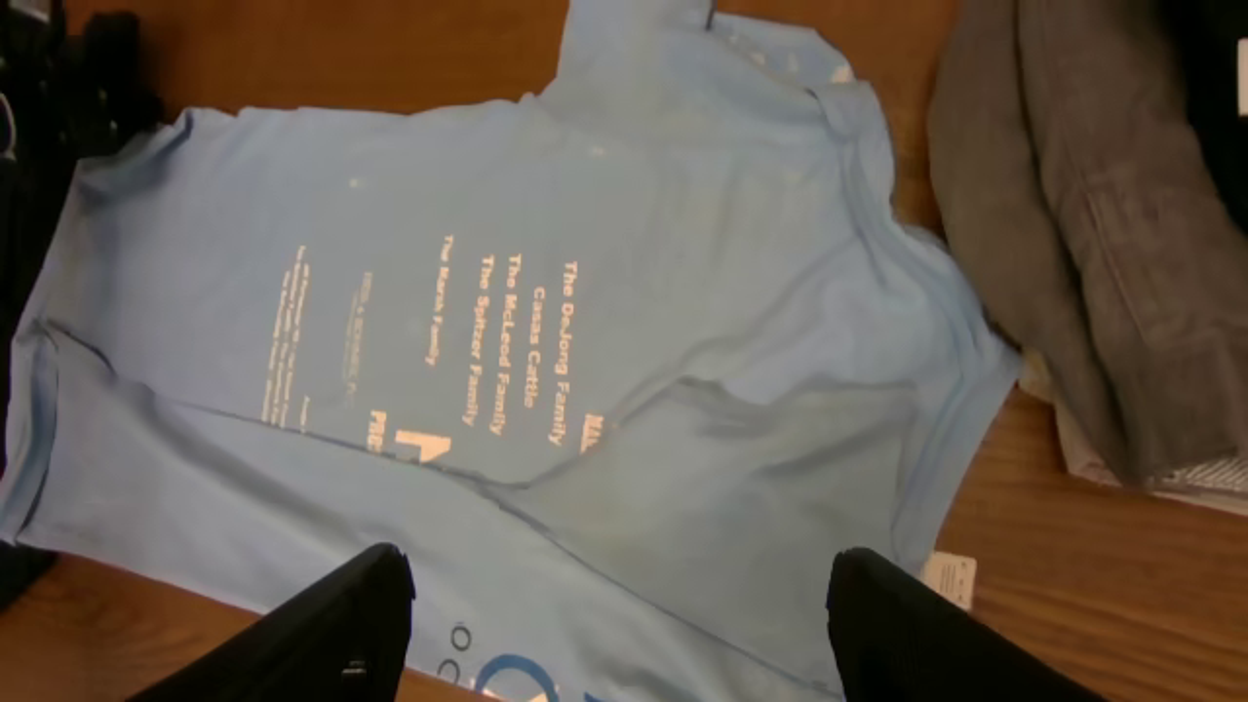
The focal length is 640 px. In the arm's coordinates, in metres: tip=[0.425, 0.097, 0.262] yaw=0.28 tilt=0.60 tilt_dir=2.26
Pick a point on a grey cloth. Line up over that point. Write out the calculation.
Grey cloth: pixel (1112, 215)
Going straight down, the gripper lands at: (747, 463)
Offset right in the picture ≈ 0.146 m
Offset up in the picture ≈ 0.103 m
Picture right, in the arm's axes = (cos(yaw), sin(yaw)) = (cos(0.28), sin(0.28)) = (0.961, 0.276)
Picture up, in the arm's axes = (-sin(yaw), cos(yaw)) = (-0.276, 0.961)
Move = offset right × picture right + offset up × picture up = 0.146 × (0.961, 0.276) + 0.103 × (-0.276, 0.961) = (0.112, 0.139) m
New position = tip + move = (0.425, 0.097) + (0.112, 0.139) = (0.537, 0.236) m
Distance to move = √(0.112² + 0.139²) = 0.179 m
Lined up before the move (within 0.02 m)? 0.179 ≥ 0.02, so no
